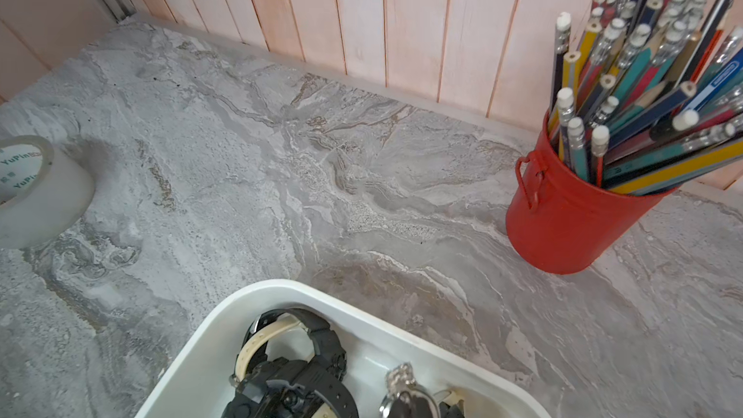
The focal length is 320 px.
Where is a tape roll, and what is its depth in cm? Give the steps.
Pixel: (33, 188)
Opposite edges: (32, 136), (32, 245)
Apparent size = 245 - 136 = 109 px
Physical size ~ 10.5 cm
Depth = focal length * physical size / apparent size = 320 * 10.5 / 109 = 30.8 cm
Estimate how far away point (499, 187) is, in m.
0.348
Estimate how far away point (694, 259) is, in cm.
30.3
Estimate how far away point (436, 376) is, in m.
0.230
